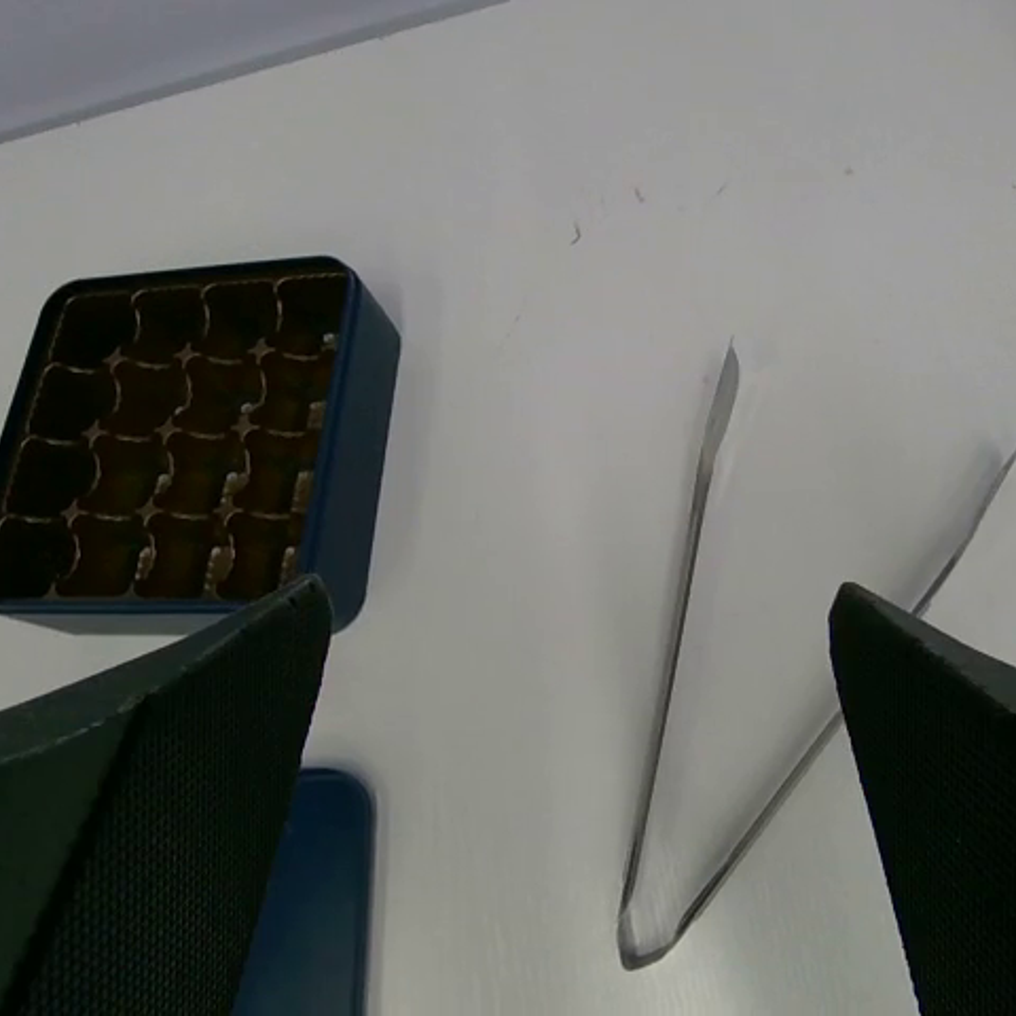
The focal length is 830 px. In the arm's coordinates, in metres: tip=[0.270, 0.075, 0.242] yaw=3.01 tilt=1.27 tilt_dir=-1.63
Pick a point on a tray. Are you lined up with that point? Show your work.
Tray: pixel (191, 454)
Where the gripper would land if it went straight down: (701, 747)
Gap right in the image ~ -0.239 m
Gap up in the image ~ 0.139 m
Image right, in the arm's axes = (cos(yaw), sin(yaw)) = (cos(3.01), sin(3.01)) = (-0.991, 0.131)
Image up, in the arm's axes = (-sin(yaw), cos(yaw)) = (-0.131, -0.991)
Move = gap right * image right + gap up * image up = -0.239 * (-0.991, 0.131) + 0.139 * (-0.131, -0.991) = (0.219, -0.169) m
Goal = tip + move = (0.270, 0.075) + (0.219, -0.169) = (0.489, -0.094) m
Distance to move = sqrt(0.219**2 + (-0.169)**2) = 0.277 m
Lined up (within 0.02 m)? 0.277 >= 0.02, so no
